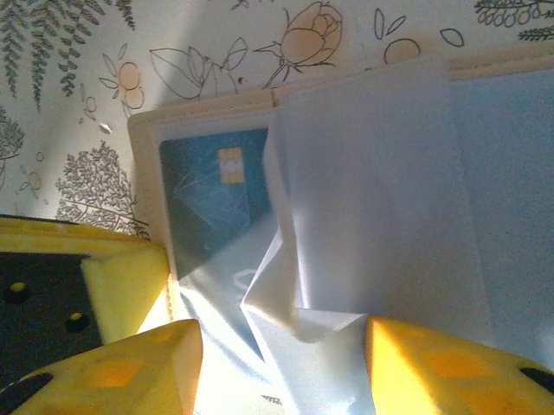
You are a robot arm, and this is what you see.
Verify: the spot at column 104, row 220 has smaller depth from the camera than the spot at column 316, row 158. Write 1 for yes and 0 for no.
0

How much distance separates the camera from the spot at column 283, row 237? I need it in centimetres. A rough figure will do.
10cm.

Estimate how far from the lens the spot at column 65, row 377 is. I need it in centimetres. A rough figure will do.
6cm from the camera.

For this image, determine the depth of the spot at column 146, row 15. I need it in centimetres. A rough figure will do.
Depth: 12cm.

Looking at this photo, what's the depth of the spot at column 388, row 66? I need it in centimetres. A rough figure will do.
About 9cm from the camera.

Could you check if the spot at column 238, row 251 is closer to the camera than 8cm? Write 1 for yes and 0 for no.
0

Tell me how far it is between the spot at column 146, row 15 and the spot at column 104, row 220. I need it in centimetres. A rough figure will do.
9cm or so.

